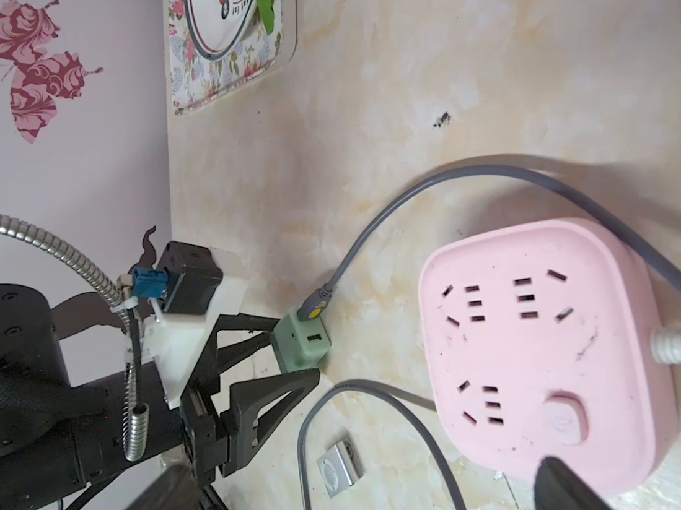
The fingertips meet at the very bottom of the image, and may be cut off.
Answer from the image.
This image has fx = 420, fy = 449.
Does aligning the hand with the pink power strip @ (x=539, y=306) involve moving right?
yes
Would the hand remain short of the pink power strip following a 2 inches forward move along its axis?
yes
